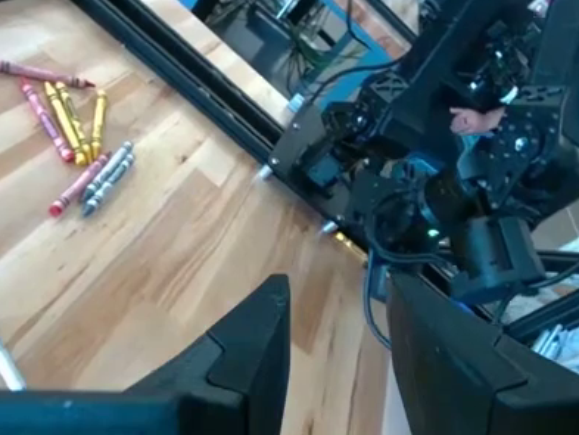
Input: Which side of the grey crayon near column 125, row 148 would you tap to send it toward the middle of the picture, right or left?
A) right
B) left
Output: B
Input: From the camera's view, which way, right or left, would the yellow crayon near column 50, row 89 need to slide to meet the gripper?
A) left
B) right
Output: B
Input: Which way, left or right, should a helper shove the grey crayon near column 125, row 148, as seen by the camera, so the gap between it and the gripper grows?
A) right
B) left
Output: B
